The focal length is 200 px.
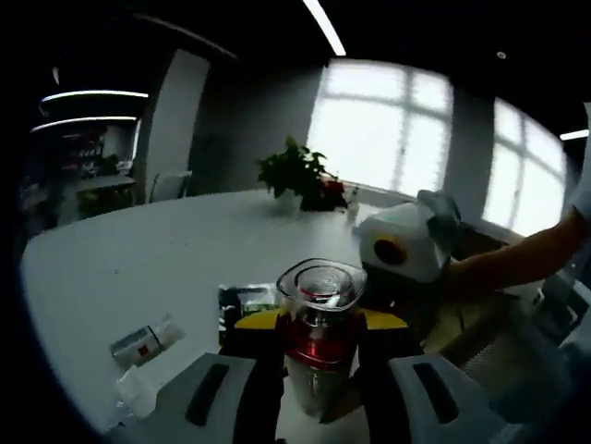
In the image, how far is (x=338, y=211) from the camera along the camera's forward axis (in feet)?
4.022

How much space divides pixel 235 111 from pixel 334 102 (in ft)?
4.862

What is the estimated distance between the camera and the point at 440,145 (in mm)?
1783

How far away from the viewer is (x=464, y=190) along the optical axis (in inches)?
67.97

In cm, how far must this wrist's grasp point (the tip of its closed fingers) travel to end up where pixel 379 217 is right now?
7.9

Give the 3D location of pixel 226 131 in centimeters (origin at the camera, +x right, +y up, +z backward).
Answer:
(-132.3, 143.8, -246.9)

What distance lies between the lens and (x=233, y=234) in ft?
1.957

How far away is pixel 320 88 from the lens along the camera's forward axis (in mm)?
2052

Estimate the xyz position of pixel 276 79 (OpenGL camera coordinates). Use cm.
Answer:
(-54.0, 209.0, -213.6)

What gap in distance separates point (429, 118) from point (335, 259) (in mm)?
2209

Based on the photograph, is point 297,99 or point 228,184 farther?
point 228,184

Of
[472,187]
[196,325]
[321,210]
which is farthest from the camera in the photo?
[472,187]

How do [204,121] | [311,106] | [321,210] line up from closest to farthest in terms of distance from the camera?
[321,210], [311,106], [204,121]

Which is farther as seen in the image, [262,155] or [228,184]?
[228,184]

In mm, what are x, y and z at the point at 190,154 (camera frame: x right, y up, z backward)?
(-2148, 1260, -2720)

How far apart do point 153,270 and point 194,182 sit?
314.2cm

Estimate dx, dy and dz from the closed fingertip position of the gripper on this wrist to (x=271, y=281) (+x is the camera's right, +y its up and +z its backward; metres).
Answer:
(-0.090, -0.063, -0.273)

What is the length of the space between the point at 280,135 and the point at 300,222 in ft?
6.205

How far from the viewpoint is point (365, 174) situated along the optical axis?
216.7 centimetres

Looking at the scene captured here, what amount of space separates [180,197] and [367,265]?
143.4 centimetres

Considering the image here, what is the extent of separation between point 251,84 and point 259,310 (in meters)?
3.098

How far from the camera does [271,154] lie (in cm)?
238.7

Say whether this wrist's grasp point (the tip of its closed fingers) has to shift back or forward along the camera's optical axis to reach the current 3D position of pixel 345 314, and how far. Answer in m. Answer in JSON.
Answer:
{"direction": "back", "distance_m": 0.036}

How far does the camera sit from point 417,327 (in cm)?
12.5

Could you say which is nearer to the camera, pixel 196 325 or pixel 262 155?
pixel 196 325

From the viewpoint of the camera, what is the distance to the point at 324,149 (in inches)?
87.98

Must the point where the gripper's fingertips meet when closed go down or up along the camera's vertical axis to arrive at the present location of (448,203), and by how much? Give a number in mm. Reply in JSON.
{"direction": "up", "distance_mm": 69}
